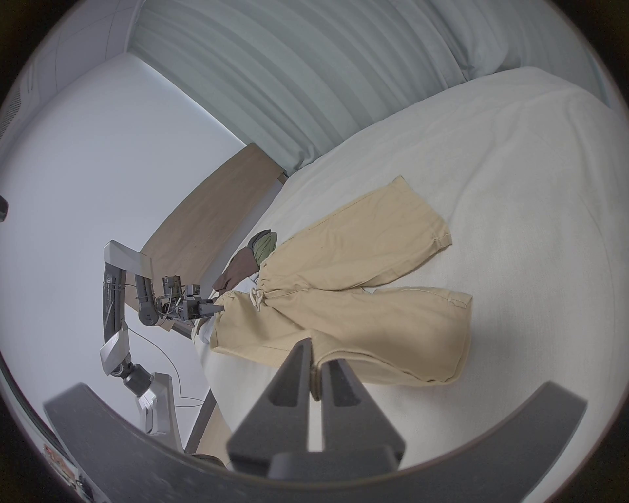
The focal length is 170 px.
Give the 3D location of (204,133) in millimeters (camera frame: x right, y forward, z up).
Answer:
(-890, 1056, 975)

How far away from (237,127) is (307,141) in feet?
1.997

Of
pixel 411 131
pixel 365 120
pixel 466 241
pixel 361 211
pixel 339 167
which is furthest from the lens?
pixel 365 120

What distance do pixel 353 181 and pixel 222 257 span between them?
924 millimetres

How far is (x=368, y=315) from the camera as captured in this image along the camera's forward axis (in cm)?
19.1

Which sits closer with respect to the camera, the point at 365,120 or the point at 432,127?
the point at 432,127

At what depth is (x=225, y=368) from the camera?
35.6 centimetres

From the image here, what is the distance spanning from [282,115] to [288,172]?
481 mm

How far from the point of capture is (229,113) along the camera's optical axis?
102.3 centimetres

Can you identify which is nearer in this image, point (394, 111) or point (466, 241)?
point (466, 241)

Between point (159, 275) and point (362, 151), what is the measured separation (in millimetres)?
1236

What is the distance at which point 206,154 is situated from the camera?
1.068 m

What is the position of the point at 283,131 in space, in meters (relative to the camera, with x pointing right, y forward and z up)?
(-0.230, 1.119, 0.926)

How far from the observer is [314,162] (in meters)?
1.175

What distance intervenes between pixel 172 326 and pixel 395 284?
44.49 inches

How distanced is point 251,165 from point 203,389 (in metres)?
1.671

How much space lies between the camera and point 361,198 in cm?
39.5

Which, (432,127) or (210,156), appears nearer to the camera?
(432,127)

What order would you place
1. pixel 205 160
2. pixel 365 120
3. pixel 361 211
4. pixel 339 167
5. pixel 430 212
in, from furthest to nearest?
pixel 205 160 → pixel 365 120 → pixel 339 167 → pixel 361 211 → pixel 430 212

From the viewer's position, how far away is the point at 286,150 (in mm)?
1238

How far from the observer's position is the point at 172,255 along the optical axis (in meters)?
0.823

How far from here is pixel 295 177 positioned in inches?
48.70

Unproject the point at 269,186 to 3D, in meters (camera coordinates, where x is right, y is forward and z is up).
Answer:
(-0.366, 1.319, 0.547)
